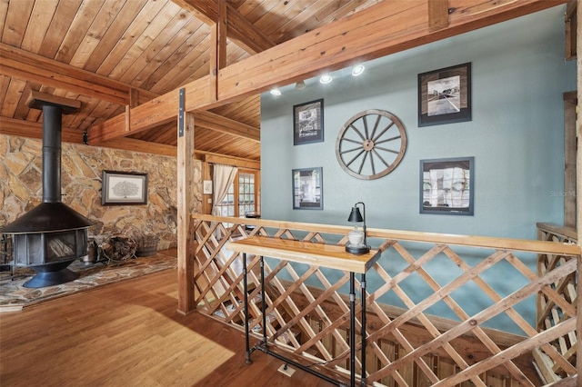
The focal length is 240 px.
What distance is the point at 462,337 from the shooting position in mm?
2137

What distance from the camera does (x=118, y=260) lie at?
3.99 metres

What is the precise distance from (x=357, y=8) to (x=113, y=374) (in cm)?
368

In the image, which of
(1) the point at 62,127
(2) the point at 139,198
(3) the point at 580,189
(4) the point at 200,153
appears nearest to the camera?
(3) the point at 580,189

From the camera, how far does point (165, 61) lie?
294 centimetres

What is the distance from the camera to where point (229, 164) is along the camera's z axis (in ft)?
20.7

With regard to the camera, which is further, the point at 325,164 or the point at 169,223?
the point at 169,223

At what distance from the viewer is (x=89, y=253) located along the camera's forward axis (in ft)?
12.5

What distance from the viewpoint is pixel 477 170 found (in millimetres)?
2113

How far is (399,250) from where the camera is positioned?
1.49 metres

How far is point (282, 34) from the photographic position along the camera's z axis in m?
2.60

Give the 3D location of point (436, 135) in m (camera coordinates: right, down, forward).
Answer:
(1.40, -0.56, 2.28)

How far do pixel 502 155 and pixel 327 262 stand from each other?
192 centimetres

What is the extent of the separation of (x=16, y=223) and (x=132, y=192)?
1.82 metres

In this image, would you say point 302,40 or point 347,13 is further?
point 347,13

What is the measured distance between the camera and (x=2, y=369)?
162 cm

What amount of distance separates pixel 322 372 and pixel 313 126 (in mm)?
2523

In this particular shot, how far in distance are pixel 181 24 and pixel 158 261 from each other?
11.9 feet

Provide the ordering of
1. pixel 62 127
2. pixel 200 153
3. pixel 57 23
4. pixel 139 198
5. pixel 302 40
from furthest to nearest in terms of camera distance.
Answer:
1. pixel 200 153
2. pixel 139 198
3. pixel 62 127
4. pixel 57 23
5. pixel 302 40

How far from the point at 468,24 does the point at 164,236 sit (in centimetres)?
559

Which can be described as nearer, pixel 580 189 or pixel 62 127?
pixel 580 189

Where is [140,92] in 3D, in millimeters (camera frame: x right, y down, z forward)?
(-2202, -1484, 3445)

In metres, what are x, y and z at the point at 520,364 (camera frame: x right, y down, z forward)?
(1.91, 1.43, 1.96)
